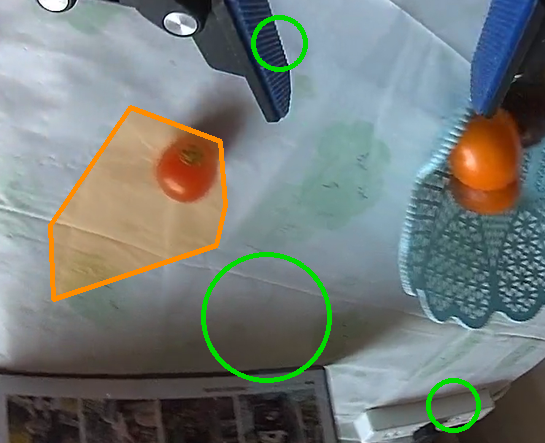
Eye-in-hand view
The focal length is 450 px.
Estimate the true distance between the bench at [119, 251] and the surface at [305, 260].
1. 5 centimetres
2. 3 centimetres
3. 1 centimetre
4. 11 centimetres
4

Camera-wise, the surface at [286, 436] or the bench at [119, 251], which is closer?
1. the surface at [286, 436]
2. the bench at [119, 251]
2

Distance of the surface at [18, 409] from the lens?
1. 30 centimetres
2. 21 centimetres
1

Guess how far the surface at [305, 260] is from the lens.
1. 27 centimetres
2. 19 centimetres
1

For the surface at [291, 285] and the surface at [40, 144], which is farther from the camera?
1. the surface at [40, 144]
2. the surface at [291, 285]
2

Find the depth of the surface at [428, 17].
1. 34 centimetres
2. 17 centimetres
2

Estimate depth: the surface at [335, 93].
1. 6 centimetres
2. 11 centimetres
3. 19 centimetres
3

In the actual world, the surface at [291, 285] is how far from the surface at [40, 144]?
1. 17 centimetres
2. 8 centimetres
1

